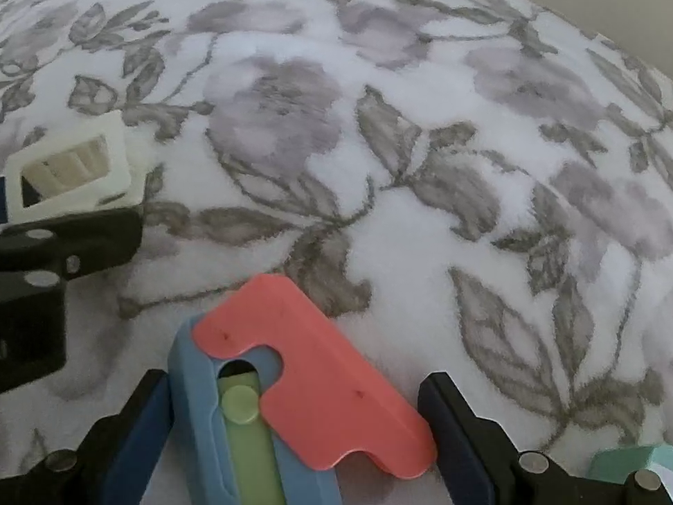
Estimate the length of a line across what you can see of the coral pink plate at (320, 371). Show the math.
Real span ≈ 2.8 cm
Edge pixels: (275, 429), (359, 353)
Apparent span = sqrt((359 - 275)^2 + (429 - 353)^2) = 113 px
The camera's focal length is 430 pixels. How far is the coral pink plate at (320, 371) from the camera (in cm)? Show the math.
Distance from the camera = focal length * real span / apparent span = 430 * 2.8 / 113 = 10.7 cm
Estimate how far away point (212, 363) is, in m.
0.107
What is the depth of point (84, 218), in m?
0.113
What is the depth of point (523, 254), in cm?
13.6
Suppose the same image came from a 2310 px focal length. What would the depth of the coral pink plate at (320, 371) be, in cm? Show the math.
Distance from the camera = focal length * real span / apparent span = 2310 * 2.8 / 113 = 57.2 cm
